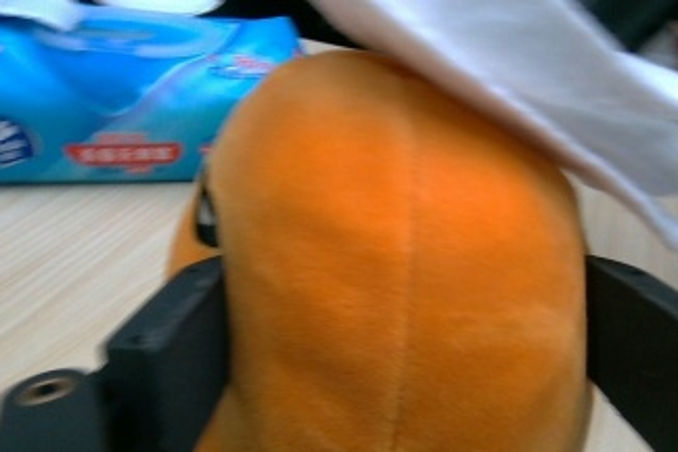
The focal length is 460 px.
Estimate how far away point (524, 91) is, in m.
0.075
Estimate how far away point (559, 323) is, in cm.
7.6
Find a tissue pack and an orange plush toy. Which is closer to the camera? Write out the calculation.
Tissue pack: pixel (97, 101), depth ≈ 23.6 cm
Orange plush toy: pixel (398, 243), depth ≈ 6.8 cm
Compare the depths: 6.8 < 23.6
Closer to the camera: orange plush toy
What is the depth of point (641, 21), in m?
0.085
